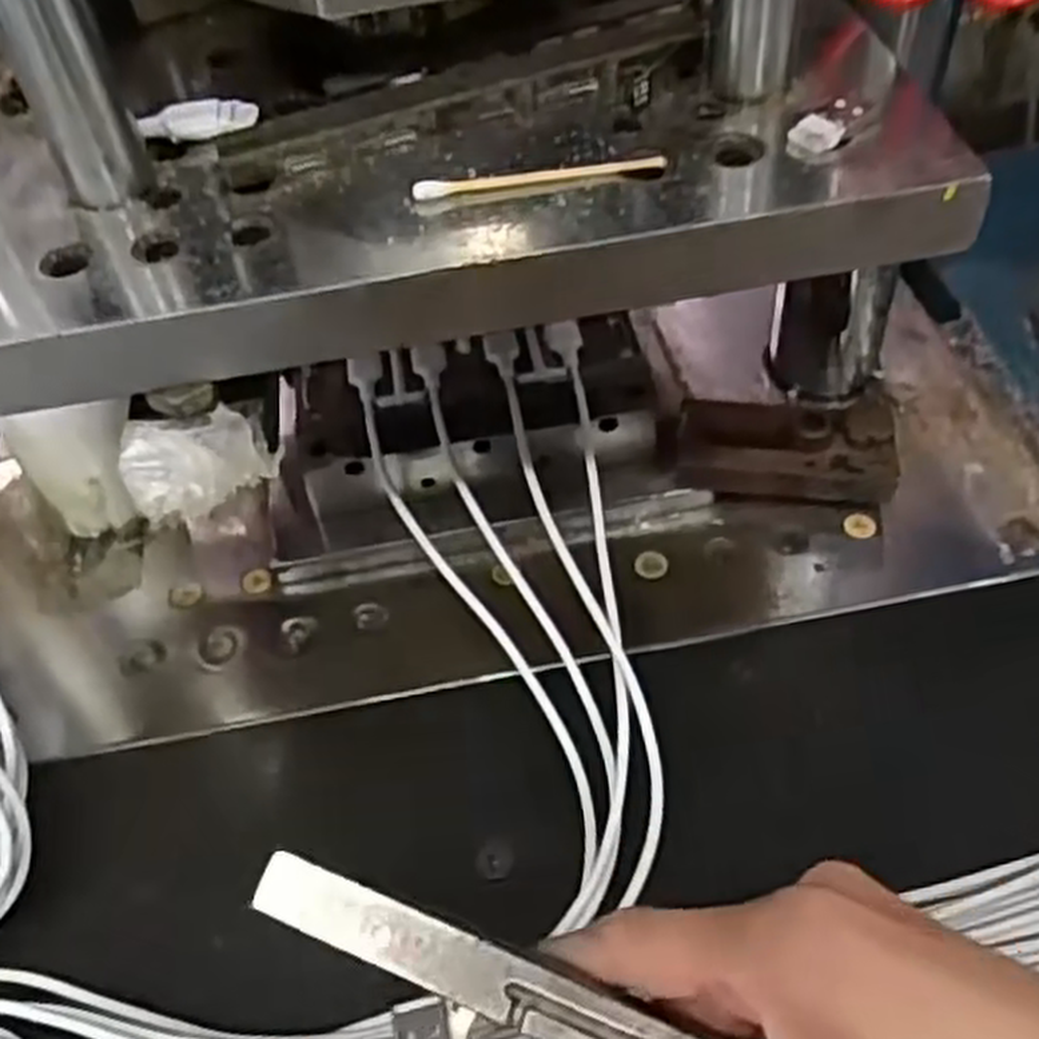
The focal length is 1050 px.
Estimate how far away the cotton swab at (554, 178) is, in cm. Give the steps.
Edges: (410, 193), (667, 159)
Physical size ≈ 7.1 cm
Size in pixels = √((667 - 410)² + (193 - 159)²) = 259 px
Distance from the camera = focal length × physical size / size in pixels = 1050 × 7.1 / 259 = 28.8 cm
